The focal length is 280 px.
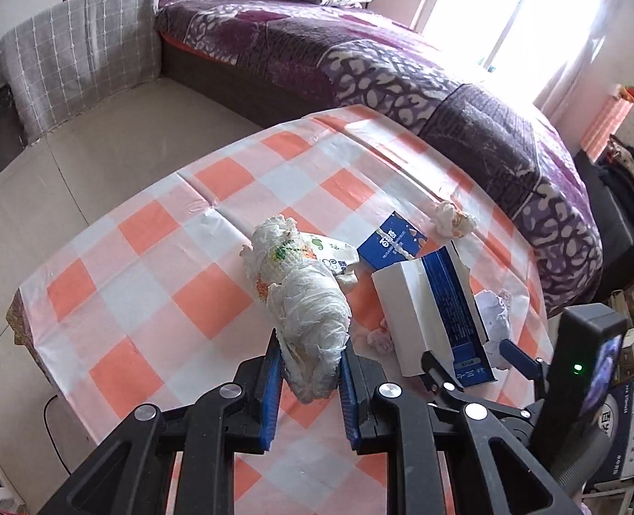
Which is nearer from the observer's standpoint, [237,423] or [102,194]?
[237,423]

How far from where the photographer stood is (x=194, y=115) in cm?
82.0

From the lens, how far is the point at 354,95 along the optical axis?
559 millimetres

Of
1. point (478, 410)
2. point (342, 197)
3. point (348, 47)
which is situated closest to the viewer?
point (478, 410)

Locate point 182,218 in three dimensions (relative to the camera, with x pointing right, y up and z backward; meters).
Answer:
(-0.145, 0.043, -0.280)

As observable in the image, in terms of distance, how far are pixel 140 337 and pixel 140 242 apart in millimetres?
102

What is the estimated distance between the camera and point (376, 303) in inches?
11.23

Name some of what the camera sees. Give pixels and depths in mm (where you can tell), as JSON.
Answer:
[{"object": "grey checked cushion", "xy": [78, 66]}, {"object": "crumpled white tissue wad", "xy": [302, 304], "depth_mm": 103}, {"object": "box", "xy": [426, 304], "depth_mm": 238}, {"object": "purple cover", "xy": [407, 80], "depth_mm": 502}, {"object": "checked table", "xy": [155, 295], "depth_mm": 230}]

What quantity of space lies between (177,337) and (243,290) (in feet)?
0.250

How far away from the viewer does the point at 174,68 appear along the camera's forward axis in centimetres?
87.1

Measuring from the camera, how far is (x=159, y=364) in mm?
201

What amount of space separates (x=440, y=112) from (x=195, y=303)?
55.5 centimetres

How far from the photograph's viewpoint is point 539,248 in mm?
463

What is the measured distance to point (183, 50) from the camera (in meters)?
0.764

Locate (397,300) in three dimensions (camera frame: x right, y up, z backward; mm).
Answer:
(71, -37, -240)

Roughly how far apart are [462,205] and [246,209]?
0.331 m

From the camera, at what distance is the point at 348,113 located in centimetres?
49.0

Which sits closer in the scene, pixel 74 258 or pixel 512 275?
pixel 74 258
